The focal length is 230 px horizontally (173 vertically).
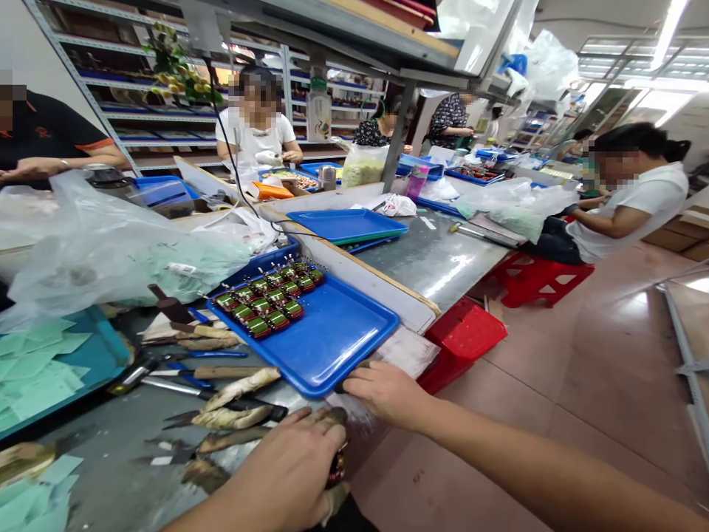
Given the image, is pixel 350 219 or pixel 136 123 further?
pixel 136 123

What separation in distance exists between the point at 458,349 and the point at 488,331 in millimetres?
160

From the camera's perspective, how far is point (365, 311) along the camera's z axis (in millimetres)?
540

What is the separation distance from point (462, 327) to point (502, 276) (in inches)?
45.17

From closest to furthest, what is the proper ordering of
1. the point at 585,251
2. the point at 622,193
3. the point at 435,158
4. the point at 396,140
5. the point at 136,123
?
the point at 396,140
the point at 622,193
the point at 585,251
the point at 435,158
the point at 136,123

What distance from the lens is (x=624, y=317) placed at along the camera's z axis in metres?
1.772

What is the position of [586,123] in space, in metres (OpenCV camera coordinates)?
(2.952, -2.401, 2.771)

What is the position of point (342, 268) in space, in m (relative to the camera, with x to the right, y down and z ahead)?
(-0.027, 0.006, 0.554)

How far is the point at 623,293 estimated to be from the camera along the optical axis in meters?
1.903

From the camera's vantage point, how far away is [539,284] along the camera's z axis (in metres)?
1.534

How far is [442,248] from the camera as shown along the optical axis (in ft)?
2.602

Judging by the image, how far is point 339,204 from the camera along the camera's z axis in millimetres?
844

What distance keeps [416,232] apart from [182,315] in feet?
2.487

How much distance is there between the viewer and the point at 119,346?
37.4 centimetres

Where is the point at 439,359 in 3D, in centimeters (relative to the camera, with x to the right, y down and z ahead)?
(29.4, 42.7, 79.6)

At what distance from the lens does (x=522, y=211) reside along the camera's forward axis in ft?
3.040

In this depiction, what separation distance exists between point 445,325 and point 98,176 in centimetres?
110.5

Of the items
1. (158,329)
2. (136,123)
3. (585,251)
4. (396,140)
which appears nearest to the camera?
(158,329)

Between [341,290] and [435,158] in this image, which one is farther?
[435,158]

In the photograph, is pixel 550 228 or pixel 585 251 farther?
pixel 550 228

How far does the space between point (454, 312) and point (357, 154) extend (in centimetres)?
89.0

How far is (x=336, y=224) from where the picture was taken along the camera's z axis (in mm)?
832

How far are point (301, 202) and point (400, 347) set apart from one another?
0.607m
